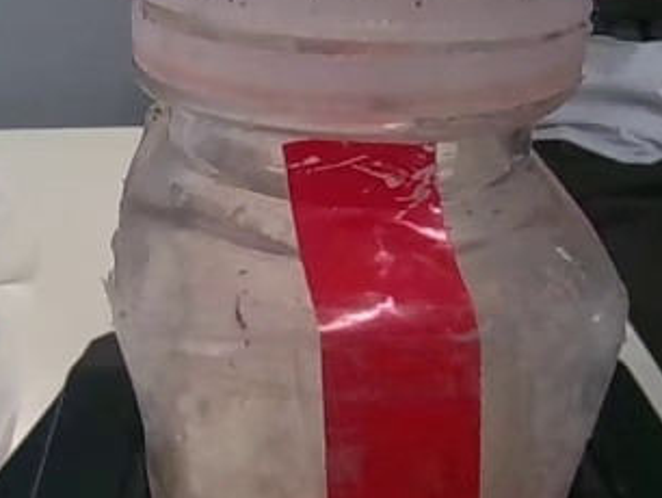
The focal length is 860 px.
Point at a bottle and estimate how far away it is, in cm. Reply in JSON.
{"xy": [366, 299], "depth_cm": 5.9}
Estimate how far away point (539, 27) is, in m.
0.059
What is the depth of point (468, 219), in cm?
6.2
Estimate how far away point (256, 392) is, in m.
0.061
